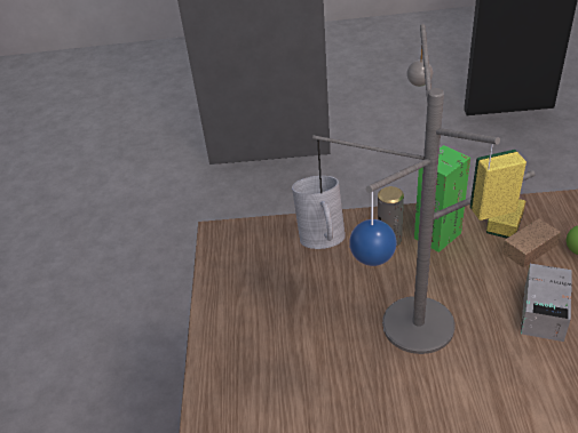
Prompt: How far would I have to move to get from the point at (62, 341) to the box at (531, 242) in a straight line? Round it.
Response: 5 feet

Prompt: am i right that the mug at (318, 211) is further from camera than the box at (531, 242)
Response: nope

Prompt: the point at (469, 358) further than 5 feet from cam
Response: nope

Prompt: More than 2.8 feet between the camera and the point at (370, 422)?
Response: yep

